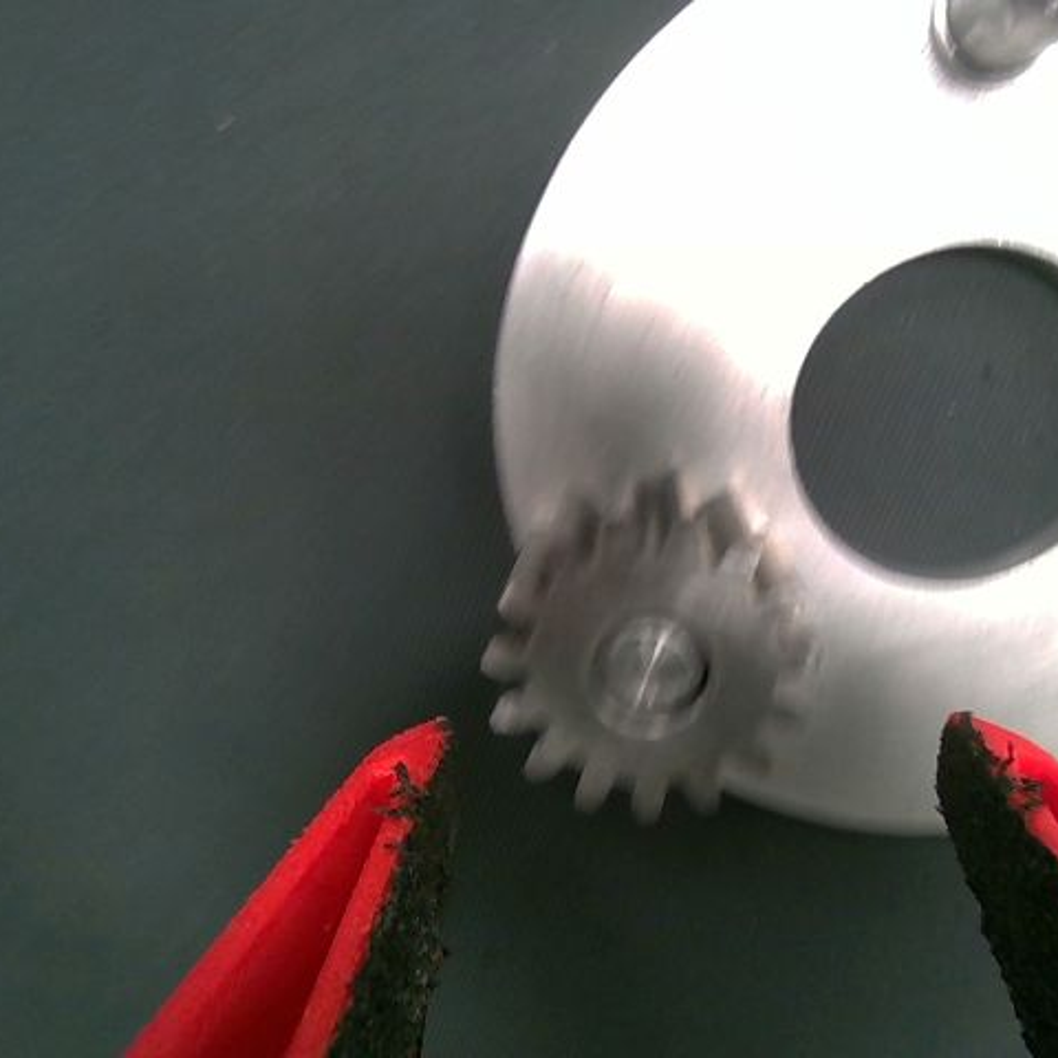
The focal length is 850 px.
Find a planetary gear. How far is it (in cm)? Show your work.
Pixel: (651, 655)
Opposite edges: (501, 606), (798, 692)
Size in the image = √((798 − 501)² + (692 − 606)²) = 309 px
True size ≈ 3.9 cm
Distance = focal length × true size ÷ size in the image = 850 × 3.9 ÷ 309 = 10.7 cm
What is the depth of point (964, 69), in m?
0.10
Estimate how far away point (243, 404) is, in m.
0.12
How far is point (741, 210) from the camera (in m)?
0.11
